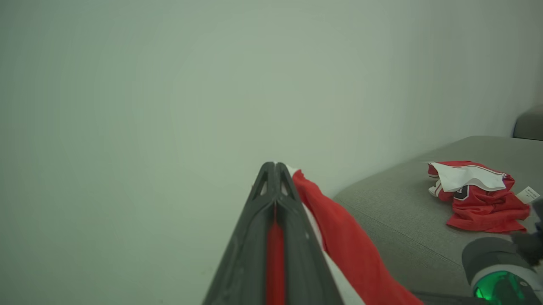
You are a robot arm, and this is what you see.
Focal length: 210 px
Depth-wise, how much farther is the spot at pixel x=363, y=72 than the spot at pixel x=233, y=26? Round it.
0.20 metres
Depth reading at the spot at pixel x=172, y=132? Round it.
0.44 metres
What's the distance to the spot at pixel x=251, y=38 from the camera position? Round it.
0.46 metres
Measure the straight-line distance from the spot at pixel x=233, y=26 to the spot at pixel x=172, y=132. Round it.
0.26 metres
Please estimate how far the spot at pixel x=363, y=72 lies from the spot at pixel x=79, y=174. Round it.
0.77 metres
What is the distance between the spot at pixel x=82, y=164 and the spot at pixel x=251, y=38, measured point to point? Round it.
0.44 metres
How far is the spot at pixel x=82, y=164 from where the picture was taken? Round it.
0.38 metres
